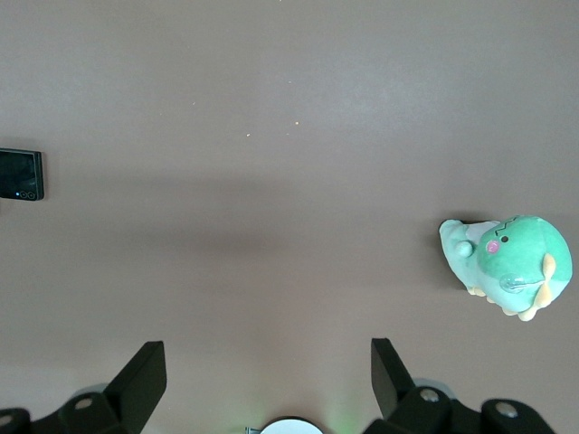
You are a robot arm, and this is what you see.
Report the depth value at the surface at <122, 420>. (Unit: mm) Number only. 114
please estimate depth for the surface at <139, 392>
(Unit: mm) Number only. 125
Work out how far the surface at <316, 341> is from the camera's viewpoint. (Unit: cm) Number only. 64.5
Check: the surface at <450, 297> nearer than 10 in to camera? No.
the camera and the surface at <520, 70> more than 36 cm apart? Yes.
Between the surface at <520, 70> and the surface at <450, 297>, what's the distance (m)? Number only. 0.376
